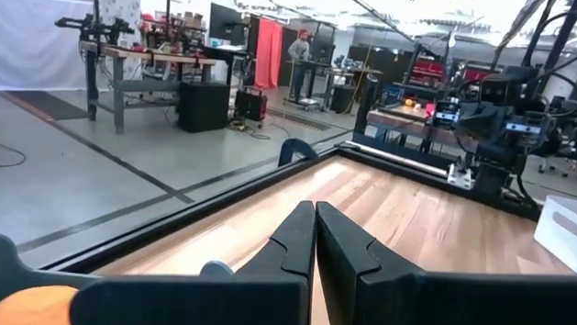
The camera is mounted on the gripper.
the spot at pixel (x=428, y=156) depth - 1.55 m
which nearer the spot at pixel (x=479, y=37) vs the spot at pixel (x=82, y=170) - The spot at pixel (x=82, y=170)
depth to the spot at pixel (x=203, y=254) - 0.35 m
lens-to-spot at pixel (x=246, y=63) distance - 4.77 m
the spot at pixel (x=562, y=184) camera distance - 3.53 m
